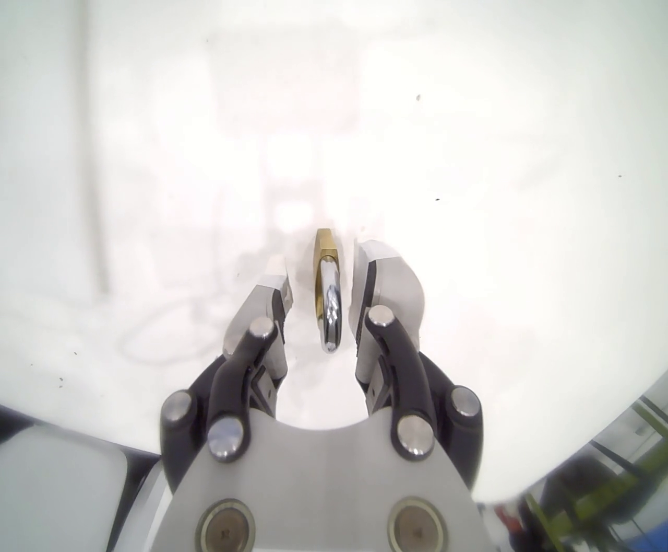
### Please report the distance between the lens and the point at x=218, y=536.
4.3 cm

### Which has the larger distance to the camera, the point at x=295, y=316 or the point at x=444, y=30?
The point at x=295, y=316

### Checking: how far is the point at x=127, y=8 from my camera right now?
9.4 cm

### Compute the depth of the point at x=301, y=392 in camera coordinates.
19.7 cm

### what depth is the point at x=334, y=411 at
21.0 cm

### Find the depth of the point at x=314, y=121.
12.0 cm

